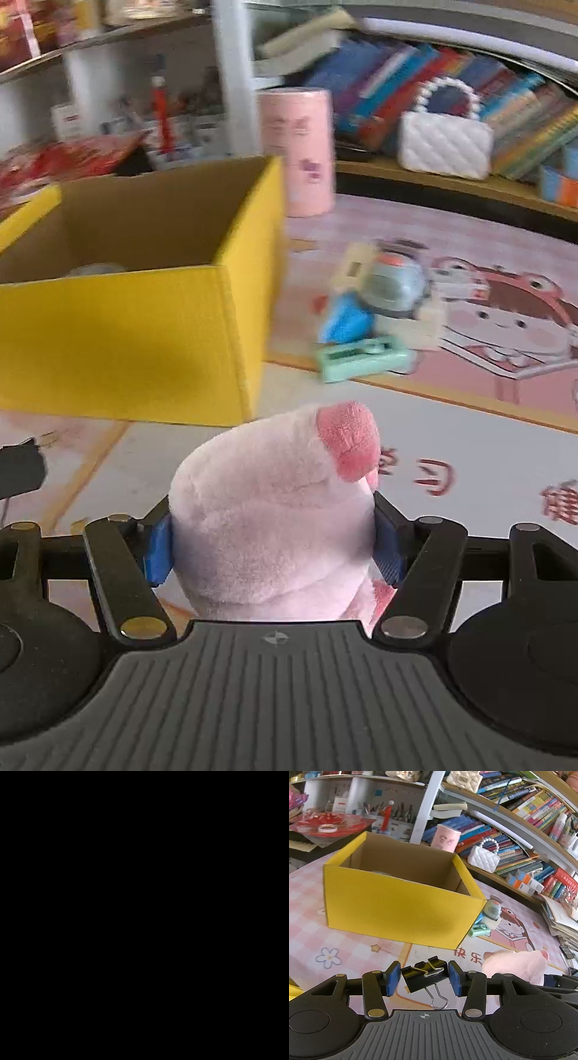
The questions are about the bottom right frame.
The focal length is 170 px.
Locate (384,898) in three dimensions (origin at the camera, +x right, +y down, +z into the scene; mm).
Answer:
(-66, -23, 219)

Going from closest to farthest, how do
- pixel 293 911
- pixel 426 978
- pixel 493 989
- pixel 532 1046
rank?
1. pixel 532 1046
2. pixel 493 989
3. pixel 426 978
4. pixel 293 911

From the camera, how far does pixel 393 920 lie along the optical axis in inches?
9.65

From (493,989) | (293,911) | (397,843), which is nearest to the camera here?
(493,989)

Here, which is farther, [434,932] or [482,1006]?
[434,932]

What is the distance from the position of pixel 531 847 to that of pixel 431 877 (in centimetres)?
52.9

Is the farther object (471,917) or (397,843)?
(397,843)

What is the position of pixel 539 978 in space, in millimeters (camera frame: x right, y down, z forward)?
(126, 71, 155)

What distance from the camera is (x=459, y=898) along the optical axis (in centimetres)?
23.1

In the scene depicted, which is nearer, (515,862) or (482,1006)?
(482,1006)

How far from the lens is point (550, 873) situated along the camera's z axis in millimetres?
645

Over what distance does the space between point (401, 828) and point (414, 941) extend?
678mm

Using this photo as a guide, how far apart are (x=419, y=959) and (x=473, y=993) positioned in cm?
19.8

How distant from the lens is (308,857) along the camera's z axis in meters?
0.41

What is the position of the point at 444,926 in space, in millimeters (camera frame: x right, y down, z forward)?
(17, 17, 263)

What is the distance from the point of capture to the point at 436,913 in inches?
9.63

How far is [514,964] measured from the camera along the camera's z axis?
6.87 inches

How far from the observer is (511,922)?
1.593 ft

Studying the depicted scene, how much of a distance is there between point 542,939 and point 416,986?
541 mm

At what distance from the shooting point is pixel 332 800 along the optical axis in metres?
0.76

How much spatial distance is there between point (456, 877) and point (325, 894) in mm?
268

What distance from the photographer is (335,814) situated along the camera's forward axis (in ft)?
1.93

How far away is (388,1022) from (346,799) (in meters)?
0.96
